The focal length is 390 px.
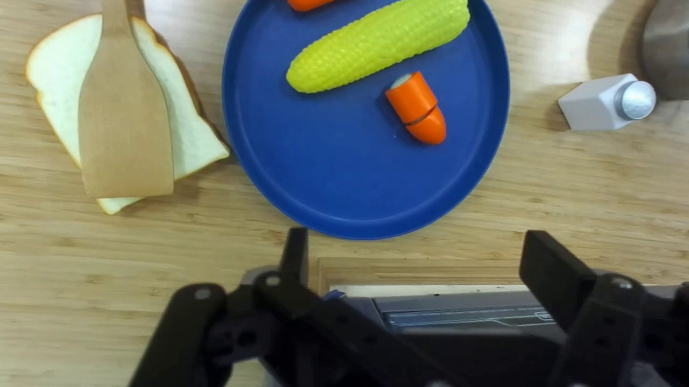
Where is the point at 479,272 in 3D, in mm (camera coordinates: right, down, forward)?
(136, 77, 396)

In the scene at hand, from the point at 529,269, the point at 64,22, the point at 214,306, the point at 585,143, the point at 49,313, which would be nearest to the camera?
the point at 214,306

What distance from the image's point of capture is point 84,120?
0.277m

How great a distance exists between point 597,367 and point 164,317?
9.6cm

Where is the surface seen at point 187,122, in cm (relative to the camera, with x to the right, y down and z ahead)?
(-12.1, -5.7, 30.3)

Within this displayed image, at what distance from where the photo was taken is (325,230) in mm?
344

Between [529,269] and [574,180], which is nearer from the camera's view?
[529,269]

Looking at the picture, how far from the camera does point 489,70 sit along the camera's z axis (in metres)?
0.353

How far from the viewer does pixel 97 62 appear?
10.84 inches

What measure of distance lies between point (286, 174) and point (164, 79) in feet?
0.389

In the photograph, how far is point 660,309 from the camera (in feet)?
0.370

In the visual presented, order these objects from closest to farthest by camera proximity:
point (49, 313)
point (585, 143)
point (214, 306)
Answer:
point (214, 306) < point (49, 313) < point (585, 143)

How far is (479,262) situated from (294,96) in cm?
24.0

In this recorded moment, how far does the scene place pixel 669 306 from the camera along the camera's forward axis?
0.112m

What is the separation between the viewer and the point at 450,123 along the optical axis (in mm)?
360

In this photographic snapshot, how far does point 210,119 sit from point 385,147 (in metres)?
0.151

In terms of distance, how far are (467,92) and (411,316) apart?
20.6 centimetres

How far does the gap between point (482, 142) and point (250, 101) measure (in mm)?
212

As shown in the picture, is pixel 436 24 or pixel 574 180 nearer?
pixel 436 24

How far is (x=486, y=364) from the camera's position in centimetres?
8.6

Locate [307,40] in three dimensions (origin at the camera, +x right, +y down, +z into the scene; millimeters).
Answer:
(-31, -128, 323)

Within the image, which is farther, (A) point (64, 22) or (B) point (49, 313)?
(B) point (49, 313)

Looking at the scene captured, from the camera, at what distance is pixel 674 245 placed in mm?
431
